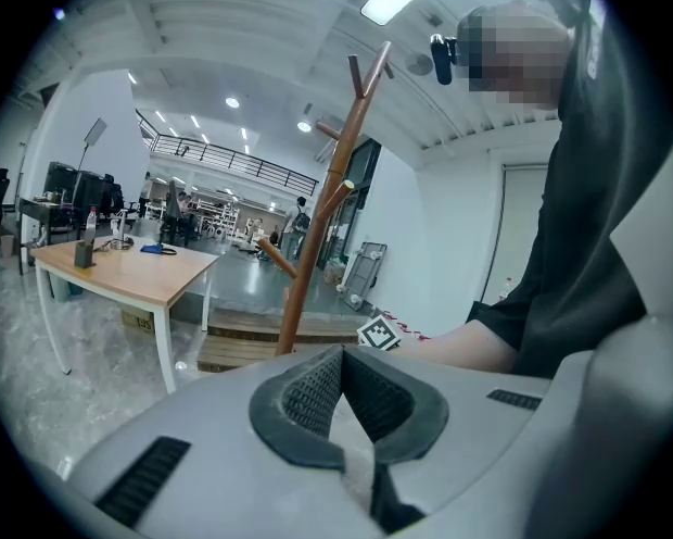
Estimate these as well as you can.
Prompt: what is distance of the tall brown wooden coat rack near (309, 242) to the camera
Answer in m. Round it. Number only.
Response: 0.3

